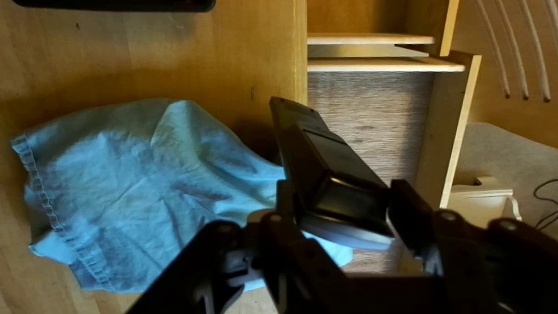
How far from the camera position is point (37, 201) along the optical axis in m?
0.359

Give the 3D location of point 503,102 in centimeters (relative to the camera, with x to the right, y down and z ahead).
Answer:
(44.1, -10.7, 65.4)

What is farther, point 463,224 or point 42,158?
point 42,158

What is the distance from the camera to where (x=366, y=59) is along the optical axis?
45.5cm

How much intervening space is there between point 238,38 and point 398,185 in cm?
25.7

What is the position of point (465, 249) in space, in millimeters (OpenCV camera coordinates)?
(55, 27, 97)

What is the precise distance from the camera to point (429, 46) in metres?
0.426

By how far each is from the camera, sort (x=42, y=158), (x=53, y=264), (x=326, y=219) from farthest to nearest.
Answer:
(x=53, y=264) > (x=42, y=158) > (x=326, y=219)

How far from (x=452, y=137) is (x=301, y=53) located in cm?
25.5

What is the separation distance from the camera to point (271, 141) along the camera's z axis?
1.300ft

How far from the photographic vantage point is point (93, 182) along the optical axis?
354 mm

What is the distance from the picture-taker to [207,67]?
36.1 centimetres

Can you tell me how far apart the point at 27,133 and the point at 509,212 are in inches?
53.17

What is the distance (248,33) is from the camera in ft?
1.145

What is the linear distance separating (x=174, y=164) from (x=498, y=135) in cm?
122.0

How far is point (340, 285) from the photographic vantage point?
0.082 metres

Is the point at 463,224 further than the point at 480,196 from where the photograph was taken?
No

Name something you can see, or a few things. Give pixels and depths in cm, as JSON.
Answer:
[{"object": "long black remote", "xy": [323, 155], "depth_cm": 17.3}]
